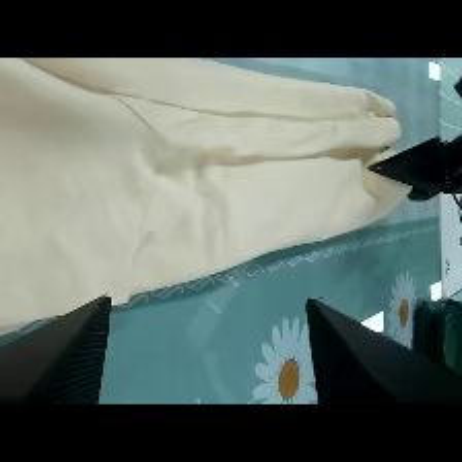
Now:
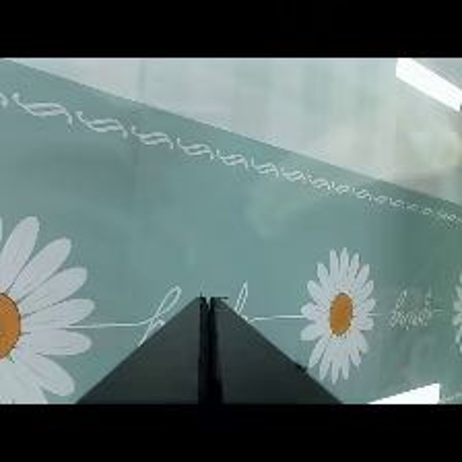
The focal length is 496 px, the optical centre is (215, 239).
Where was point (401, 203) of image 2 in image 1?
[334, 255]
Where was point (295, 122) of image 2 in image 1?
[226, 230]
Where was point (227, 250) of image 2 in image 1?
[181, 381]
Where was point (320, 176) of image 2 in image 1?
[257, 268]
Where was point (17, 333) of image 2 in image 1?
out of view
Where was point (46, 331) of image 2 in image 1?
out of view
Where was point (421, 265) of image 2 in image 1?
[359, 301]
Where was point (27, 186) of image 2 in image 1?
out of view
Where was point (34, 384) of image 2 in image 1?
out of view
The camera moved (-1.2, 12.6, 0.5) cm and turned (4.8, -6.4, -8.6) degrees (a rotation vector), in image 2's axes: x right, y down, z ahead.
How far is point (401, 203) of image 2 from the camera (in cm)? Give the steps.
Same point in image 1: (334, 255)
Lens distortion: small
Without the rotation = (334, 255) rotated by (-4.8, 6.4, 8.6) degrees = (388, 321)
Shift in y = 321 - 203 = 118 px
Pixels from centre = 321 - 239 = 82 px
Depth = (focal length * move down - pixels from centre * move ahead) / shift = (496 * 12.6 - 82 * 0.5) / 118 = (6249.6 - 41) / 118 = 6208.6 / 118 = 52.6 cm
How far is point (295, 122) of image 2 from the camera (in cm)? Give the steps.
Same point in image 1: (226, 230)
Lens distortion: small
Without the rotation = (226, 230) rotated by (-4.8, 6.4, 8.6) degrees = (280, 278)
Shift in y = 278 - 122 = 156 px
Pixels from centre = 278 - 239 = 39 px
Depth = (focal length * move down - pixels from centre * move ahead) / shift = (496 * 12.6 - 39 * 0.5) / 156 = (6249.6 - 19.5) / 156 = 6230.1 / 156 = 39.9 cm
